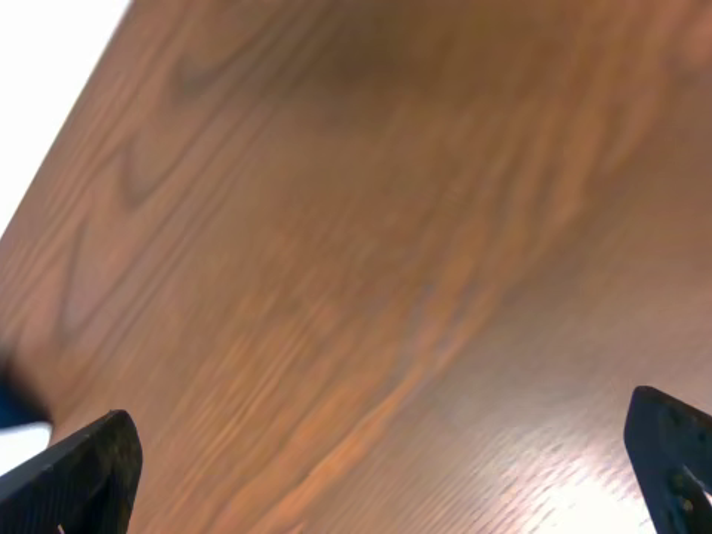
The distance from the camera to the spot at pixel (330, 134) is 318 millimetres.
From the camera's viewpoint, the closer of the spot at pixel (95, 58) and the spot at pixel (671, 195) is the spot at pixel (671, 195).
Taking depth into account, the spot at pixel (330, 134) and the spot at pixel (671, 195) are 205 millimetres apart.
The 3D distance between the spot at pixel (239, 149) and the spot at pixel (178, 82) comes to 72 millimetres.
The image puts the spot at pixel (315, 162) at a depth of 322 millimetres.
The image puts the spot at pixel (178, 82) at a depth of 353 millimetres.
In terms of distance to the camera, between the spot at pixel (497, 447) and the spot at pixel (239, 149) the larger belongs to the spot at pixel (239, 149).
